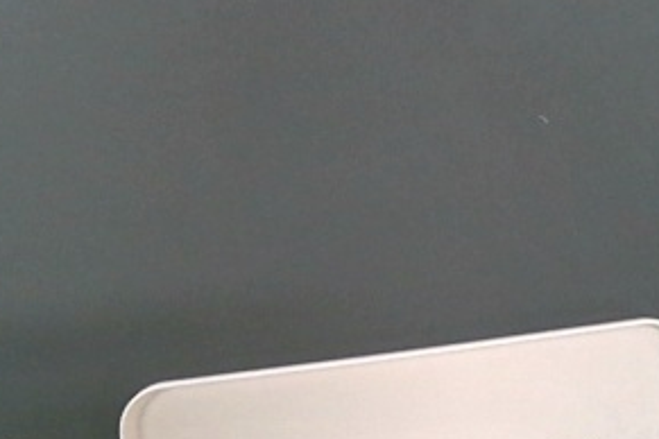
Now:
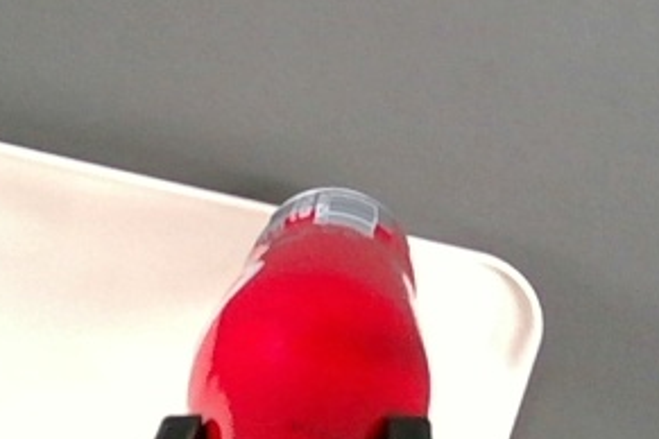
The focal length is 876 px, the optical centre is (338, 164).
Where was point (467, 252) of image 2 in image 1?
[622, 323]
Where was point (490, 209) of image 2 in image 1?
[625, 291]
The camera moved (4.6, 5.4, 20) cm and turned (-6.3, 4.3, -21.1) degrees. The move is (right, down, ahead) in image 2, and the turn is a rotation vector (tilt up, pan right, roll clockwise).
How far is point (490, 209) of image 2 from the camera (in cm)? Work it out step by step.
In image 1: (625, 291)
Lens distortion: small
Without the rotation = (625, 291) rotated by (6.3, -4.3, 21.1) degrees = (506, 274)
Disparity in y = 274 − 209 = 65 px
Pixels from centre = 274 − 164 = 110 px
Depth = (focal length × move down − pixels from centre × move ahead) ÷ disparity = (876 × 5.4 − 110 × 20) ÷ 65 = (4730.4 − 2200) ÷ 65 = 2530.4 ÷ 65 = 38.9 cm
